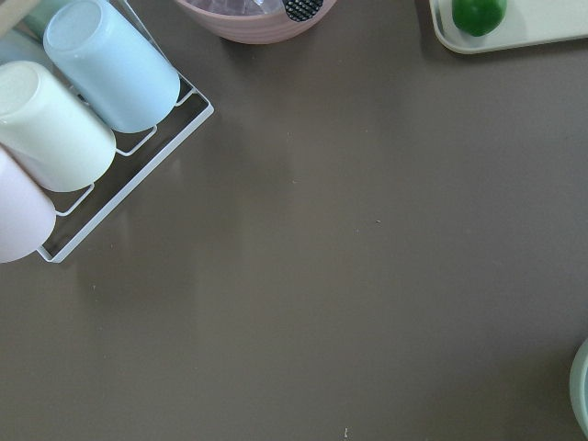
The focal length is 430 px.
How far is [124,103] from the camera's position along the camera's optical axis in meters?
0.328

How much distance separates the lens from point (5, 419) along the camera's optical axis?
0.407 meters

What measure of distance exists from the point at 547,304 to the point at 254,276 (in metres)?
0.266

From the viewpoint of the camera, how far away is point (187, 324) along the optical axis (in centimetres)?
40.7

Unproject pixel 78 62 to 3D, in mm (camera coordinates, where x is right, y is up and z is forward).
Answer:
(-148, 110, 292)

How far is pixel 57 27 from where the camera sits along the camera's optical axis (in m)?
0.293

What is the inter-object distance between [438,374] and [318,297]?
0.412 ft

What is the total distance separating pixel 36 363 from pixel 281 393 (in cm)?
24.2

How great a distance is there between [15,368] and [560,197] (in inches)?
21.52

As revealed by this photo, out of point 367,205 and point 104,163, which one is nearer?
point 104,163

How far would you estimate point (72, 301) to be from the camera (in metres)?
0.422

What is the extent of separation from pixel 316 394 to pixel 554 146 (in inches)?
12.69

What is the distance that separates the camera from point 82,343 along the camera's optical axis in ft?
1.357

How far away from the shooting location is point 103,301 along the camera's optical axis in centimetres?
41.9

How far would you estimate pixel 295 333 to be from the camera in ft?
1.301

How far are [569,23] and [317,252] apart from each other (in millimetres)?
341

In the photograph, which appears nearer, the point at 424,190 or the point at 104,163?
the point at 104,163

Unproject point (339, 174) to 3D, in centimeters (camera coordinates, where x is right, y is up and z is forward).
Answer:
(4.4, 4.8, 42.0)

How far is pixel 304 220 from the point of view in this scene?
415mm

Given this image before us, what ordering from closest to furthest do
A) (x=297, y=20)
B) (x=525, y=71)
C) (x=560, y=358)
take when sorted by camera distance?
(x=297, y=20), (x=560, y=358), (x=525, y=71)

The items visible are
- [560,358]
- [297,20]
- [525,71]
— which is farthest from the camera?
[525,71]

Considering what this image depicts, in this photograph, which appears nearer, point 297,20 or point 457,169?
point 297,20

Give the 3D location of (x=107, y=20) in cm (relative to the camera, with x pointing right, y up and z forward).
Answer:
(-12.7, 13.7, 28.8)
